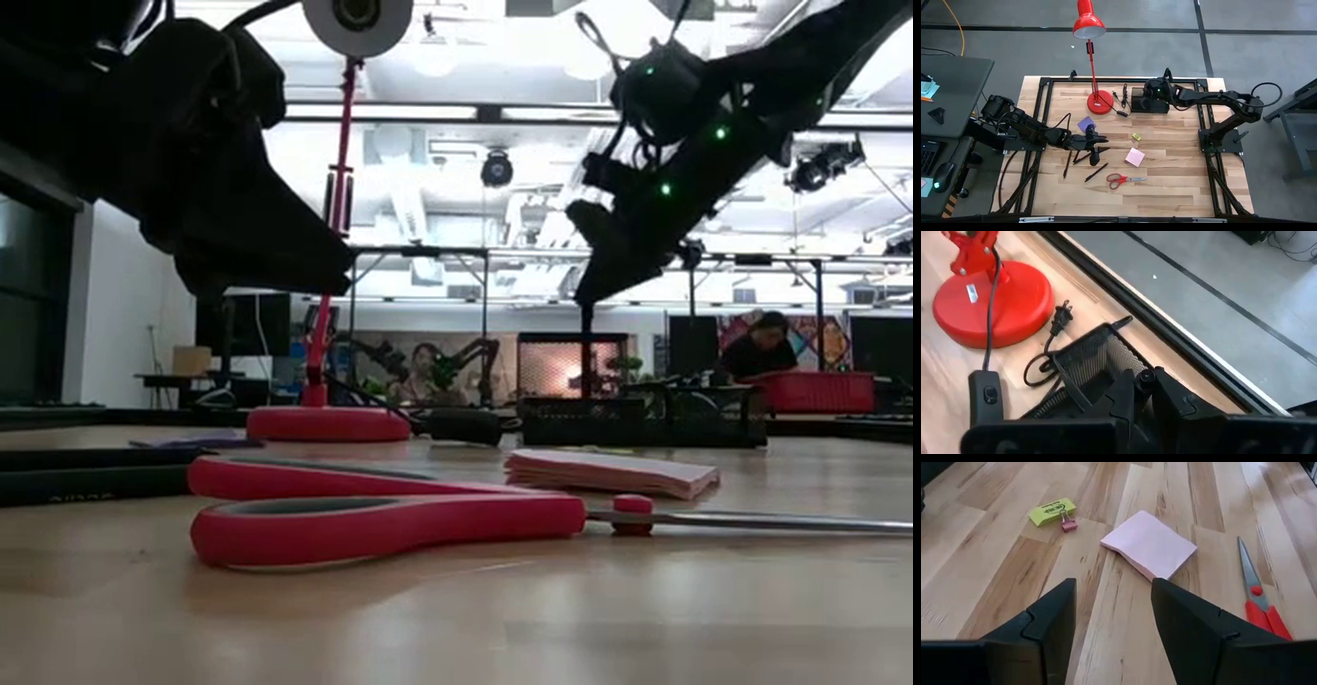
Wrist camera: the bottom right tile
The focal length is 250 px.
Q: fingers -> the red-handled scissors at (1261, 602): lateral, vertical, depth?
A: Right by 0.146 m, down by 0.074 m and forward by 0.107 m
